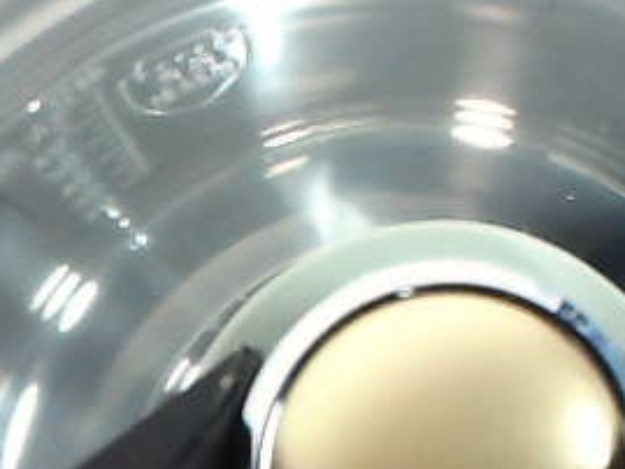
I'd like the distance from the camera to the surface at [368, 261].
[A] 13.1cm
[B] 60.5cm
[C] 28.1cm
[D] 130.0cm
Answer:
[A] 13.1cm
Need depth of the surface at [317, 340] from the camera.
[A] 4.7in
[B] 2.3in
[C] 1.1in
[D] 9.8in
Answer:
[A] 4.7in
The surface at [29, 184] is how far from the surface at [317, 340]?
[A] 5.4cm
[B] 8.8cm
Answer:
[B] 8.8cm
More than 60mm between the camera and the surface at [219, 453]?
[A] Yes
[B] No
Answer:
[A] Yes
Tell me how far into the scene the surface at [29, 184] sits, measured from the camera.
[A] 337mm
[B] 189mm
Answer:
[B] 189mm
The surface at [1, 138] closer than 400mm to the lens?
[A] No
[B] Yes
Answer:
[B] Yes
